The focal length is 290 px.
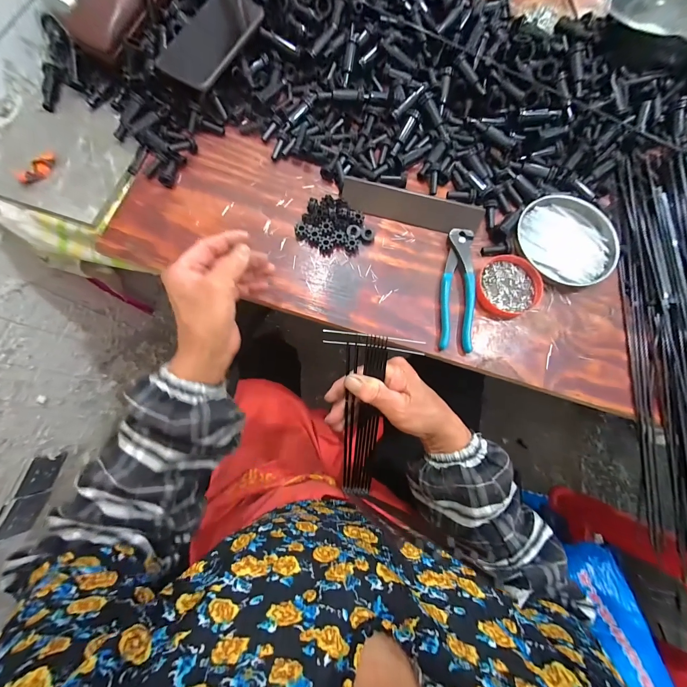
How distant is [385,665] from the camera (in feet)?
0.548

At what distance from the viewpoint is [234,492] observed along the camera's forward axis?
0.447 meters

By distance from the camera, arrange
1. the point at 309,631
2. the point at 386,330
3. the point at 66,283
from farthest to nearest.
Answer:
1. the point at 66,283
2. the point at 386,330
3. the point at 309,631

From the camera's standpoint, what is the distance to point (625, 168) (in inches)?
17.24

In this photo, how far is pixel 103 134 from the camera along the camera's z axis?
44.3 centimetres

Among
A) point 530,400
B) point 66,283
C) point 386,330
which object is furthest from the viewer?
point 530,400

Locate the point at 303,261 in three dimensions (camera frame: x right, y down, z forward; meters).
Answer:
(-0.053, -0.109, 0.393)

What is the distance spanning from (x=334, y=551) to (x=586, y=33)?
0.809 metres

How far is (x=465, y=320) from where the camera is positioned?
37.1 cm

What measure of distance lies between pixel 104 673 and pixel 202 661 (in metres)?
0.045

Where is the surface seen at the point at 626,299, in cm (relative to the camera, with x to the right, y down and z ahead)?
(38.1, -6.0, 39.6)

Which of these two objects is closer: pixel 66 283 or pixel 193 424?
pixel 193 424

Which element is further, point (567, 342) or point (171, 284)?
point (567, 342)

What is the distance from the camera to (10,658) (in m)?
0.160

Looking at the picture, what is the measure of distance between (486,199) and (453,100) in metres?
0.182

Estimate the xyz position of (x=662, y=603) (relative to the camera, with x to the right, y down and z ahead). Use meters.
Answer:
(1.066, 0.868, 0.984)

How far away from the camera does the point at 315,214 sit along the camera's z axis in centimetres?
39.4

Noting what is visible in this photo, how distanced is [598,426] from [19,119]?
1.746m

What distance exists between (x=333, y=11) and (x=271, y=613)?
72.9 cm

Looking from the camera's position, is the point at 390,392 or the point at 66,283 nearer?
the point at 390,392

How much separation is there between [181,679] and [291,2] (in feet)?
2.459

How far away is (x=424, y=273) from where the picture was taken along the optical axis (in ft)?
1.288

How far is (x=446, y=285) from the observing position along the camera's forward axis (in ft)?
1.243
